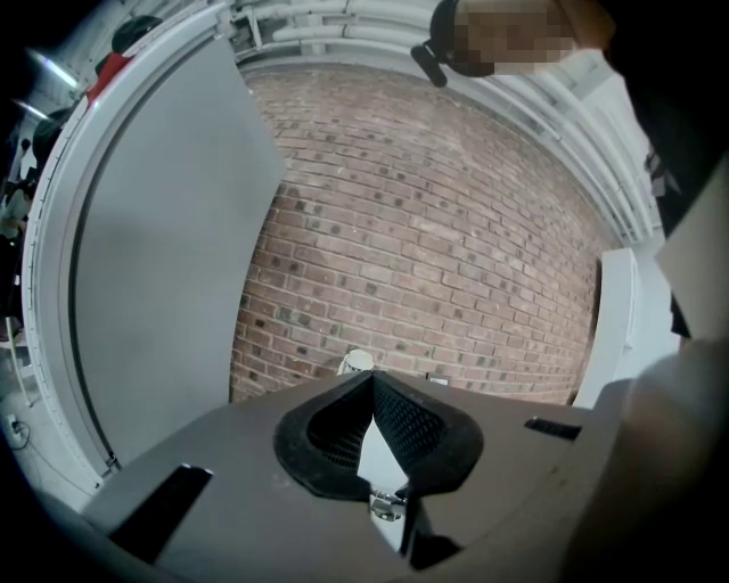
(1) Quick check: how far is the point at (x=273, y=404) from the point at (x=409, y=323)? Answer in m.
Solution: Around 0.585 m.
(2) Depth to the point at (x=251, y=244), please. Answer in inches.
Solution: Somewhere near 19.2 in.
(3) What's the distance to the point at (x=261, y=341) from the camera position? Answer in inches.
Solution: Somewhere near 22.8 in.
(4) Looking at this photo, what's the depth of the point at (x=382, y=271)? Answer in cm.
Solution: I'd say 60.4 cm.
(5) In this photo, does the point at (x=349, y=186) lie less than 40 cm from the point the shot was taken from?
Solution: no
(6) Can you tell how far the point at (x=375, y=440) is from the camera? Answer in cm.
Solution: The camera is 38.0 cm from the point at (x=375, y=440).
